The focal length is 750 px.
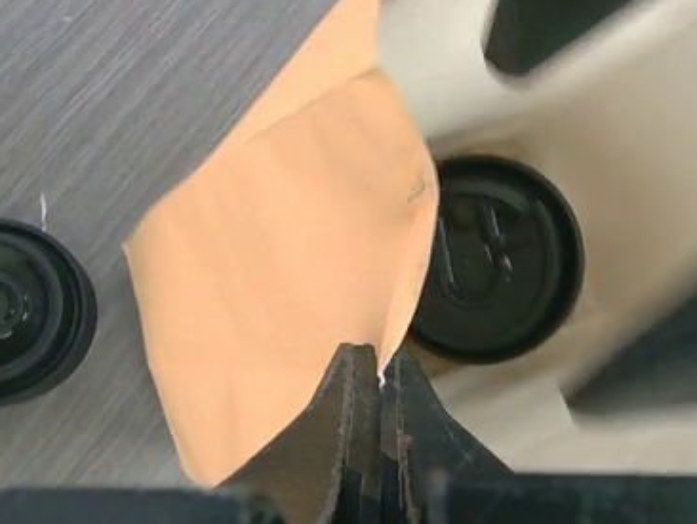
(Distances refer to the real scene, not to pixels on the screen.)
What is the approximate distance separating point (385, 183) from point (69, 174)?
0.313m

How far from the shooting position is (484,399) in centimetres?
32.6

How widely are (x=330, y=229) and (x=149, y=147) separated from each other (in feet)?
0.945

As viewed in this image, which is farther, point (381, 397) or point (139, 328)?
point (139, 328)

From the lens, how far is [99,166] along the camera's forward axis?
1.354ft

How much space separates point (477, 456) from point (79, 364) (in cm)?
33.7

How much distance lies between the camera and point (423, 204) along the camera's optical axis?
0.131m

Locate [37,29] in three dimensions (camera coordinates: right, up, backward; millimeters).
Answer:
(-170, 127, -420)

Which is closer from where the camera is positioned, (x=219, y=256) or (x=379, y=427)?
(x=379, y=427)

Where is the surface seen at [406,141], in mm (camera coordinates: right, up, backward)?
(10, 21, -132)

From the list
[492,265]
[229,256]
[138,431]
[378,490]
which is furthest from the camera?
[138,431]

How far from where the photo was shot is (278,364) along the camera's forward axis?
183 mm

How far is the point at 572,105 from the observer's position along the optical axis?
311mm

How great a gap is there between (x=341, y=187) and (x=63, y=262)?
0.254 metres

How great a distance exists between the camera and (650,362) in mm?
100

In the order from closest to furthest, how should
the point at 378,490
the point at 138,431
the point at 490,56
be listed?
1. the point at 378,490
2. the point at 490,56
3. the point at 138,431

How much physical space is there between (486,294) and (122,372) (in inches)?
7.86

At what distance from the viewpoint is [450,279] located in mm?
310

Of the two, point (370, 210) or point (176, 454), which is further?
point (176, 454)

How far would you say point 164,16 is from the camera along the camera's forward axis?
0.436 metres

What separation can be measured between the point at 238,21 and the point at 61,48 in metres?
0.099

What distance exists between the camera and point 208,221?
20.8 cm

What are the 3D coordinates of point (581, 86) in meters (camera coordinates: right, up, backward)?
(0.097, 0.073, -0.306)
